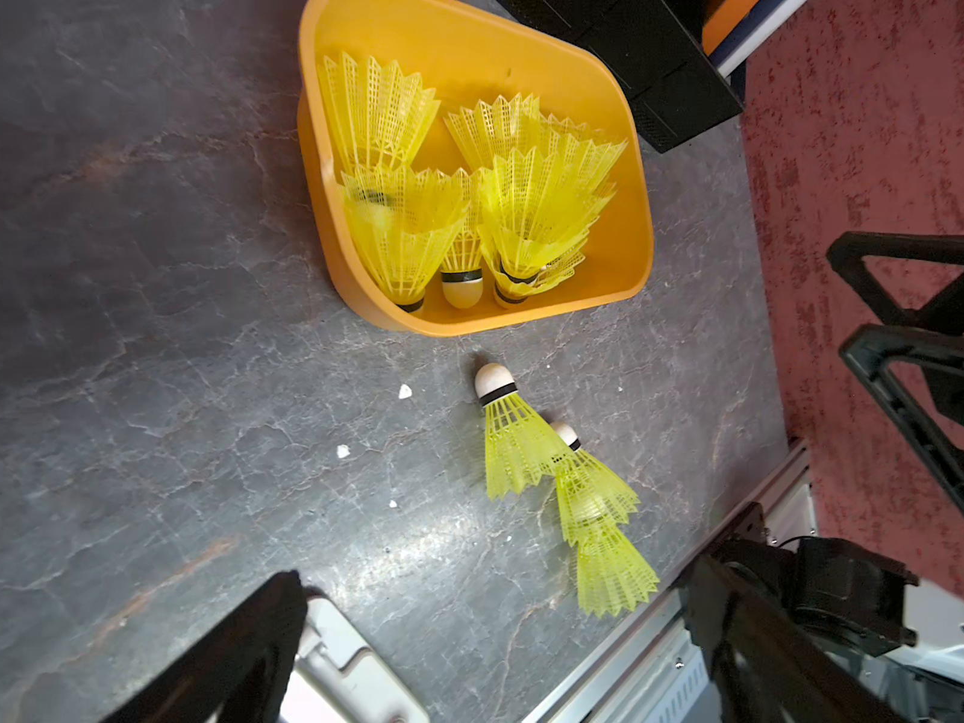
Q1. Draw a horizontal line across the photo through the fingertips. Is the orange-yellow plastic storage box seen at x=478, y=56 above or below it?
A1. Above.

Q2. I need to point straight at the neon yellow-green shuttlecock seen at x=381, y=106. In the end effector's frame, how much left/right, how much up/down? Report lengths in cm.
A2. left by 5.9, then up by 10.2

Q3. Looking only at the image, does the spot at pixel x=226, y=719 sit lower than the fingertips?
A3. Yes.

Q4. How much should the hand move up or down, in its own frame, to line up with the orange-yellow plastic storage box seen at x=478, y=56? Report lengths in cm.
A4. up by 13.1

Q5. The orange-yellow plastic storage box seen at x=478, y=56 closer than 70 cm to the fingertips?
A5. Yes.

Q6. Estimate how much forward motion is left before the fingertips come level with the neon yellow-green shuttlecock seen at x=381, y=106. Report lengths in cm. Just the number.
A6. 17.4

